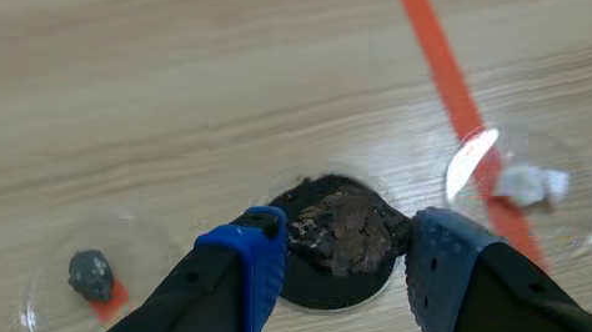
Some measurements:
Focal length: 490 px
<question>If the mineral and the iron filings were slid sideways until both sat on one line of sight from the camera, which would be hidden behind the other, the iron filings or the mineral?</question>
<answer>the iron filings</answer>
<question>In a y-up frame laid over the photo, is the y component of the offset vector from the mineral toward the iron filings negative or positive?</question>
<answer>negative</answer>
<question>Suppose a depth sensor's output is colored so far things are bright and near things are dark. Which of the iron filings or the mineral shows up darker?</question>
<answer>the mineral</answer>
